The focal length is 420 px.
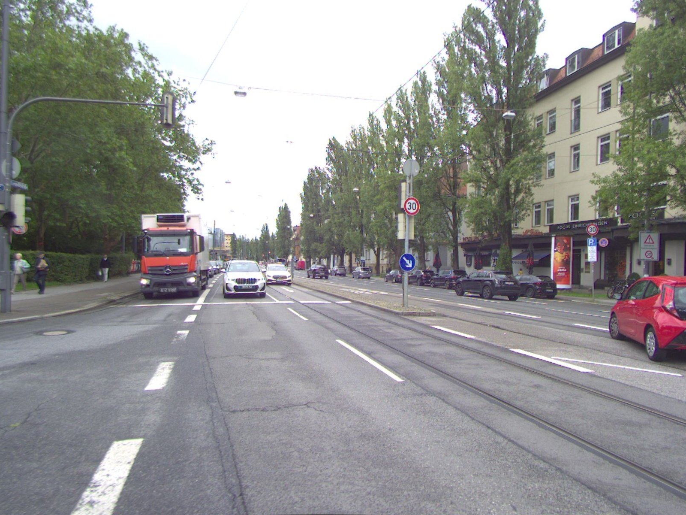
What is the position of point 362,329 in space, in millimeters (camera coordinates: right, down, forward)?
(413, 1562, 9510)

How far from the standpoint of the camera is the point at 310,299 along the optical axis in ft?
52.9

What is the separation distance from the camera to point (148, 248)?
17.4m

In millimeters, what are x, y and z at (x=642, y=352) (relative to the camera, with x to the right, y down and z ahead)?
(5510, 1687, 8051)

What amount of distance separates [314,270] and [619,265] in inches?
1124

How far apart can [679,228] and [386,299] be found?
23137 mm

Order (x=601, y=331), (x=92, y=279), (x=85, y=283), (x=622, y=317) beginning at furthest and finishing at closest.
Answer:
1. (x=92, y=279)
2. (x=85, y=283)
3. (x=601, y=331)
4. (x=622, y=317)

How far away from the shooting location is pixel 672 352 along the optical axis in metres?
7.87

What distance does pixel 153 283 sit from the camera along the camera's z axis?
57.3 feet

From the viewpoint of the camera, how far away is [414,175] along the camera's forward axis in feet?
147

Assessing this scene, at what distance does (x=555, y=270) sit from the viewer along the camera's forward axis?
1237 inches

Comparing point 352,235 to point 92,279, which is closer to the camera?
point 92,279

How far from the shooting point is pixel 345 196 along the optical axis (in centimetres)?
7639

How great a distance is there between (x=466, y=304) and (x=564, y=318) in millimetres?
3951

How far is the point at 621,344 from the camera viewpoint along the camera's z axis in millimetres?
8797

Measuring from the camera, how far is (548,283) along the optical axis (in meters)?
26.5

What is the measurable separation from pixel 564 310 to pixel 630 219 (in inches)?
436

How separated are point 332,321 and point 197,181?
31.4 meters

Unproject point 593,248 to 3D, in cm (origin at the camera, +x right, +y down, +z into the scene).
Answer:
(2073, -71, 3604)

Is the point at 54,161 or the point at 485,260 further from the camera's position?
the point at 485,260

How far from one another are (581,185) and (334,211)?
4572 centimetres

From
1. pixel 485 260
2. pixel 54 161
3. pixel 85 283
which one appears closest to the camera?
pixel 54 161
